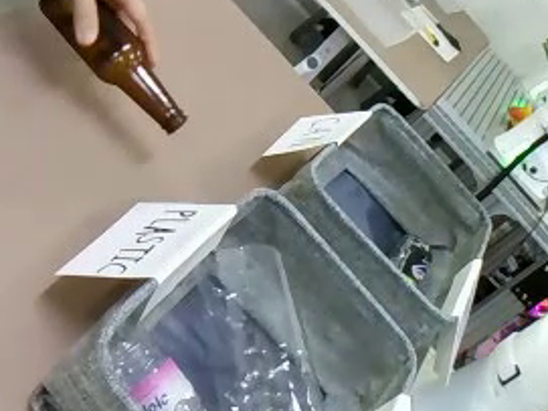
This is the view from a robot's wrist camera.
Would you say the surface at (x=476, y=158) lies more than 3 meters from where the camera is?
No.
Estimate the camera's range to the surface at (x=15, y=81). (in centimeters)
About 73.2 centimeters.
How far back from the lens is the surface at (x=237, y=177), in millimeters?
About 858 millimeters.
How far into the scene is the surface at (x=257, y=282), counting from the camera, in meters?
About 0.642 meters.
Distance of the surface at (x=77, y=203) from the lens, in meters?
About 0.671 meters.
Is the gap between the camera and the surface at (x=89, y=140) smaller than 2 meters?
Yes.
